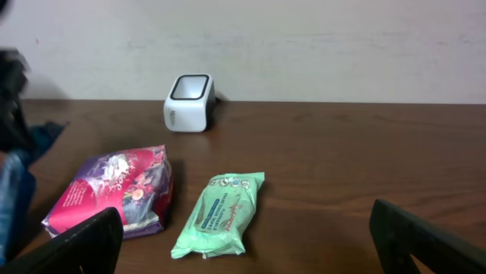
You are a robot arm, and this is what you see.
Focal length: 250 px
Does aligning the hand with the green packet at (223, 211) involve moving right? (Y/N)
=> N
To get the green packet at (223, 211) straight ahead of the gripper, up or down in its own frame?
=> down
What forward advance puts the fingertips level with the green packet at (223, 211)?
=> 5.8 in
